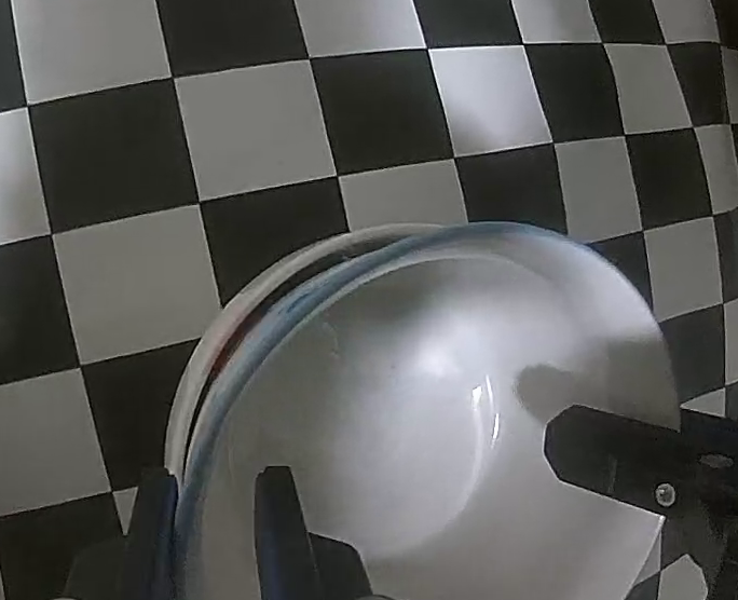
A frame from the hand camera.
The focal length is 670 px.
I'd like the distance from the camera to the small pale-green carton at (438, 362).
There isn't a small pale-green carton in this view.

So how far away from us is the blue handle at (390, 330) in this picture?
I don't see the blue handle anywhere in the frame.

How far off is the black-and-white checkered cloth at (100, 11) from whoever took this picture?
Roughly 17.4 centimetres from the viewpoint.

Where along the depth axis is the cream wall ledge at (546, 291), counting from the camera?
I don't see any cream wall ledge in this image.

Say how far the surface at (641, 454) is from the surface at (653, 377).
It's about 2.4 centimetres.

Give the depth of the surface at (107, 230) relative to the camera.
It's 17.6 centimetres away.

